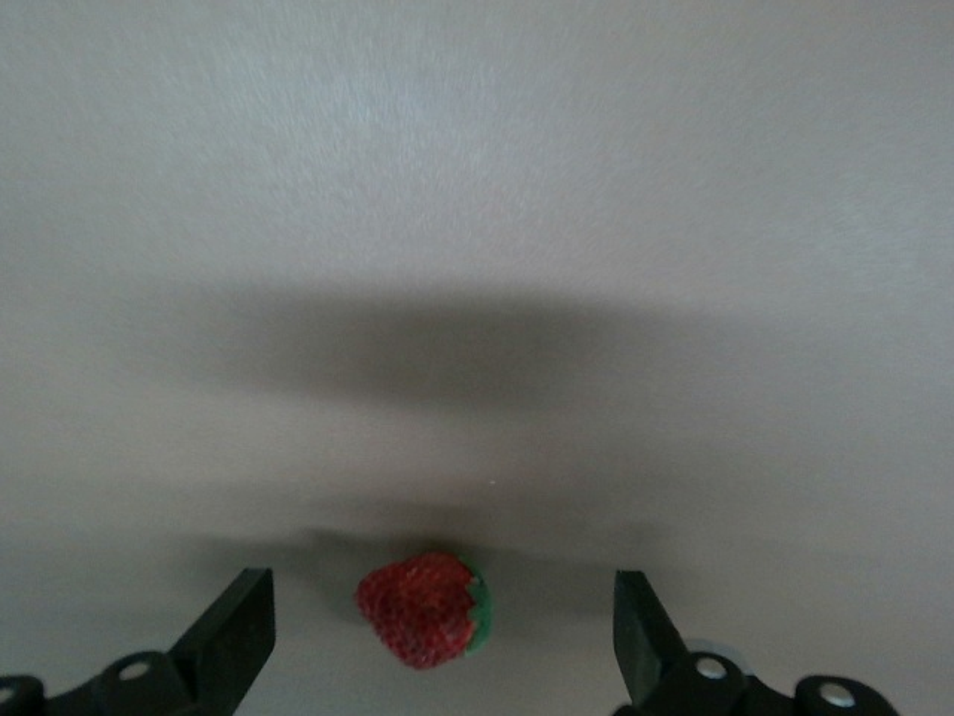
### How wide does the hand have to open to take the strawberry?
About 1.3 inches

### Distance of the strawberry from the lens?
About 6.1 inches

